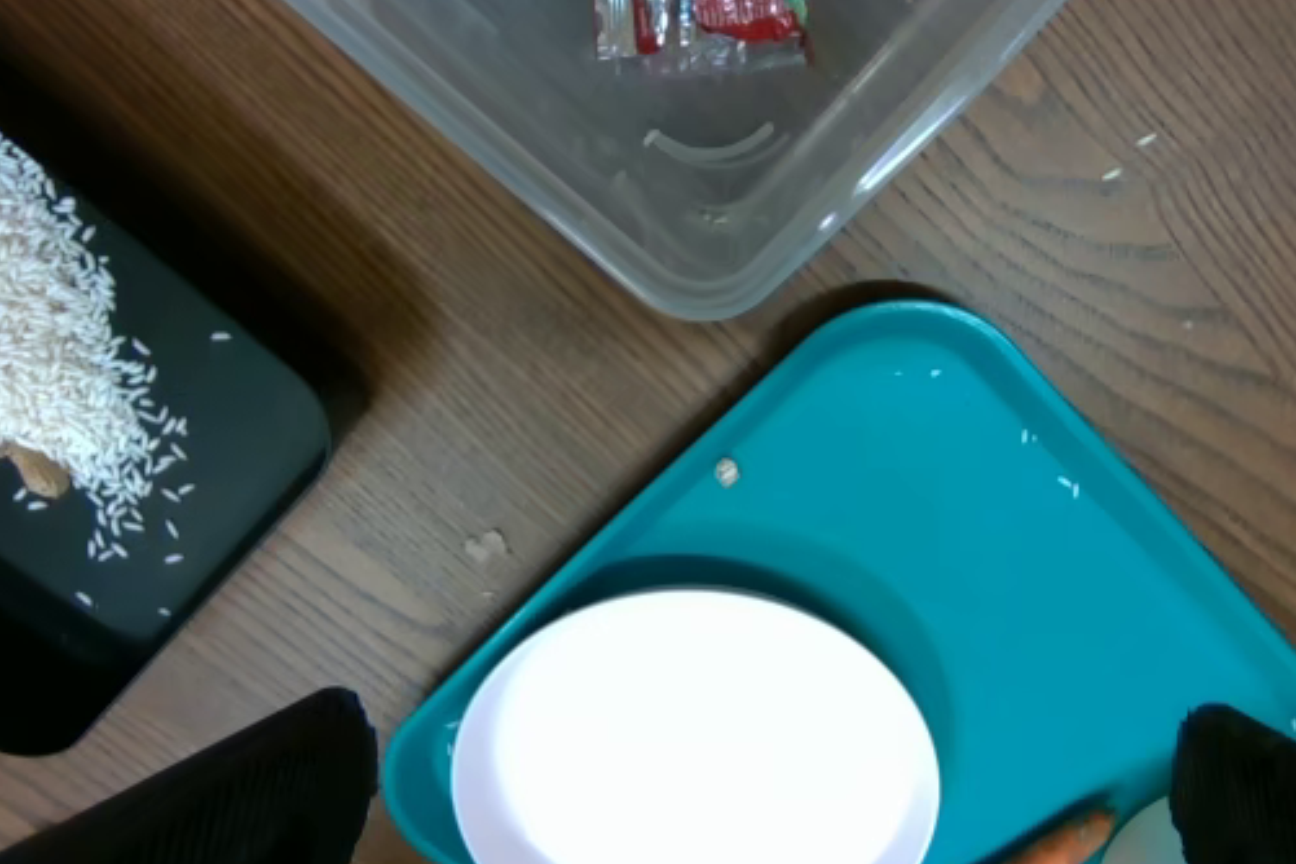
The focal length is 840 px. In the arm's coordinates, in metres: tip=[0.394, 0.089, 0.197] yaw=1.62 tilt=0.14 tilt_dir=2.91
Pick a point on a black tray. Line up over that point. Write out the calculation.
Black tray: at (45, 653)
Going straight down, the gripper lands at: (750, 352)
Offset right in the picture ≈ -0.267 m
Offset up in the picture ≈ -0.116 m
Picture right, in the arm's axes = (cos(yaw), sin(yaw)) = (cos(1.62), sin(1.62)) = (-0.049, 0.999)
Picture up, in the arm's axes = (-sin(yaw), cos(yaw)) = (-0.999, -0.049)
Move = offset right × picture right + offset up × picture up = -0.267 × (-0.049, 0.999) + (-0.116) × (-0.999, -0.049) = (0.129, -0.261) m
Goal = tip + move = (0.394, 0.089) + (0.129, -0.261) = (0.523, -0.172) m
Distance to move = √(0.129² + (-0.261)²) = 0.291 m
Lined up to begin with (within 0.02 m)? 0.291 ≥ 0.02, so no
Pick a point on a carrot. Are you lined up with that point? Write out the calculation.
Carrot: at (1069, 849)
Going straight down, the gripper lands at: (750, 352)
Offset right in the picture ≈ 0.130 m
Offset up in the picture ≈ -0.203 m
Picture right, in the arm's axes = (cos(yaw), sin(yaw)) = (cos(1.62), sin(1.62)) = (-0.049, 0.999)
Picture up, in the arm's axes = (-sin(yaw), cos(yaw)) = (-0.999, -0.049)
Move = offset right × picture right + offset up × picture up = 0.130 × (-0.049, 0.999) + (-0.203) × (-0.999, -0.049) = (0.196, 0.140) m
Goal = tip + move = (0.394, 0.089) + (0.196, 0.140) = (0.590, 0.229) m
Distance to move = √(0.196² + 0.140²) = 0.241 m
Lined up (within 0.02 m)? 0.241 ≥ 0.02, so no
